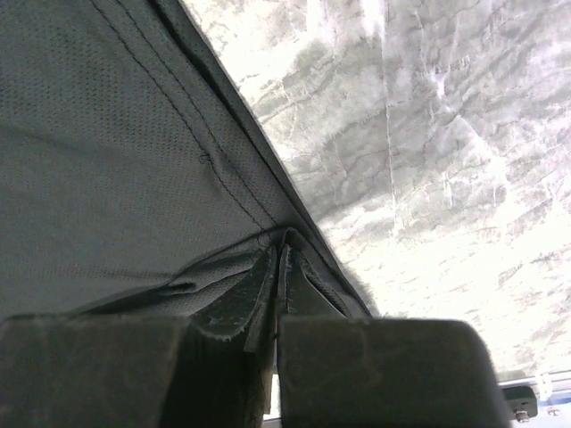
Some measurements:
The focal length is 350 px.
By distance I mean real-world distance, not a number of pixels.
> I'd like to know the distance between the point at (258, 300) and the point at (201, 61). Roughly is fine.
7cm
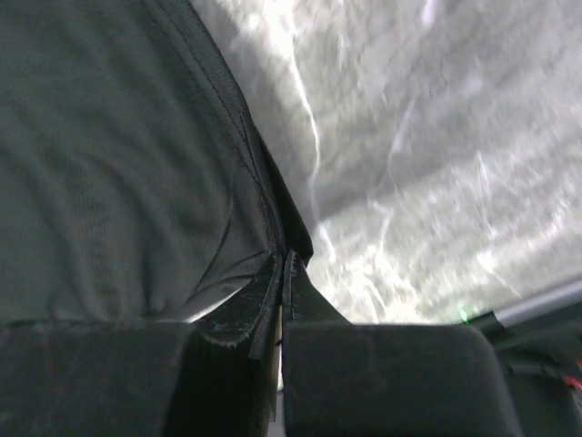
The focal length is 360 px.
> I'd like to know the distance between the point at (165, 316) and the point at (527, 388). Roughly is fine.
20cm
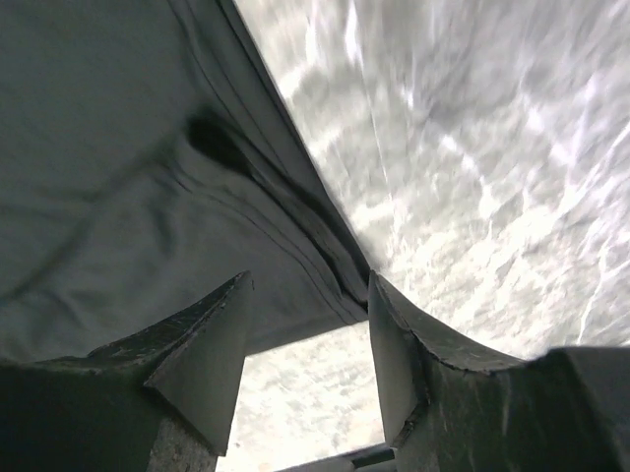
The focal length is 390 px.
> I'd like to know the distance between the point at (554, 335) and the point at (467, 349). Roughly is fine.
23cm
